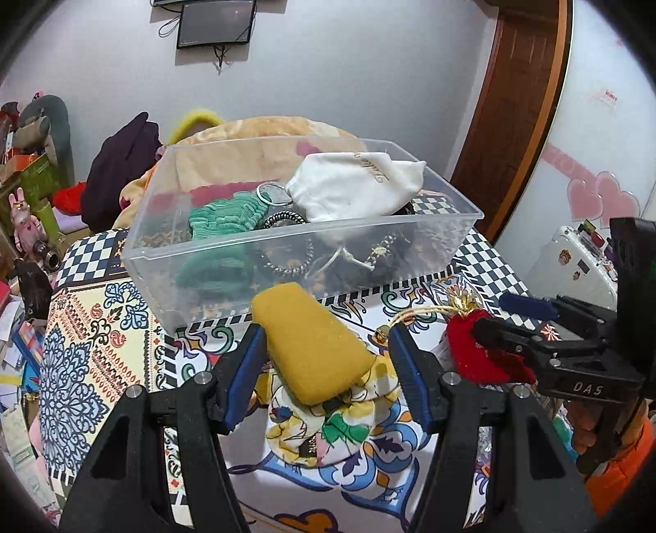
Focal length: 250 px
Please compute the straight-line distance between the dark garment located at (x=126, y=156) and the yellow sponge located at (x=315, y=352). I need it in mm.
812 millimeters

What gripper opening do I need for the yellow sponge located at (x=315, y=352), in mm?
37 millimeters

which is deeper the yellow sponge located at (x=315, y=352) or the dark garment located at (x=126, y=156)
the dark garment

